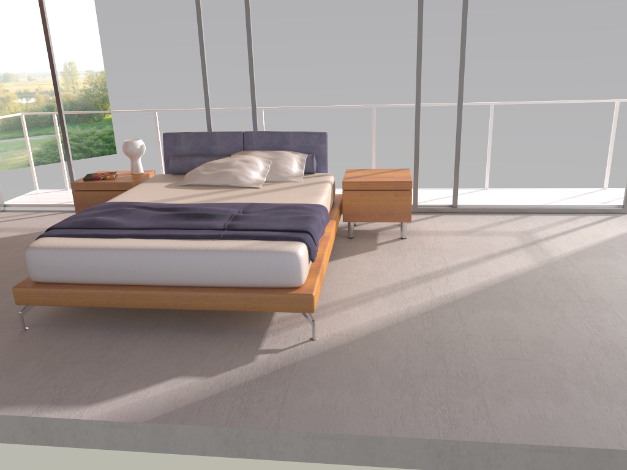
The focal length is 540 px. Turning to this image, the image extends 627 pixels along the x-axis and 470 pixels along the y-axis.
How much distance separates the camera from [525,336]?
3.30 metres

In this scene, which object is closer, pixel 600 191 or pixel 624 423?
pixel 624 423

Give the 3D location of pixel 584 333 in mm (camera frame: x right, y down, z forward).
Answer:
(1652, 599, 3311)

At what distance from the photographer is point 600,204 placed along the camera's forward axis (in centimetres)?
568

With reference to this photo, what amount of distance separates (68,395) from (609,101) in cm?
599

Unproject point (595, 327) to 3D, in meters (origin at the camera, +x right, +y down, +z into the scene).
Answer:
(1.75, 0.58, 3.37)

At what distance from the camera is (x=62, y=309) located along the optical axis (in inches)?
152

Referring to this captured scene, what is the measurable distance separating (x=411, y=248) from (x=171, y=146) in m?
2.62

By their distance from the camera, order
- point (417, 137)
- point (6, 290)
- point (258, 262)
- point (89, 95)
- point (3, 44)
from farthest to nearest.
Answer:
1. point (89, 95)
2. point (3, 44)
3. point (417, 137)
4. point (6, 290)
5. point (258, 262)

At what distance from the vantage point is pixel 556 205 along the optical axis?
573 centimetres

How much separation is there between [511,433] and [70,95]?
2405 cm

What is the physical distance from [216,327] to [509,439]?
1.90 m

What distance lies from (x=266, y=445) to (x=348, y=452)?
387mm

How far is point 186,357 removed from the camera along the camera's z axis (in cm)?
320

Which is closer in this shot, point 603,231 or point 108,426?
point 108,426

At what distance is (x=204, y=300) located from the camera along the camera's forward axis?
3347mm

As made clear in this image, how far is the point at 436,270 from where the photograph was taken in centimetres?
432

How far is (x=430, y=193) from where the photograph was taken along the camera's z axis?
638cm

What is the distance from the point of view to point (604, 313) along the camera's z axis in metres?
3.55

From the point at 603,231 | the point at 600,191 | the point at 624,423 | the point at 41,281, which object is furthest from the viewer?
the point at 600,191

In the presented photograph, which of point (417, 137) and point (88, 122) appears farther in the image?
point (88, 122)

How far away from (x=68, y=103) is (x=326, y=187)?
21.4 meters

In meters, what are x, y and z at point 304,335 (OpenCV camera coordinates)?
(-0.06, 0.63, 3.40)
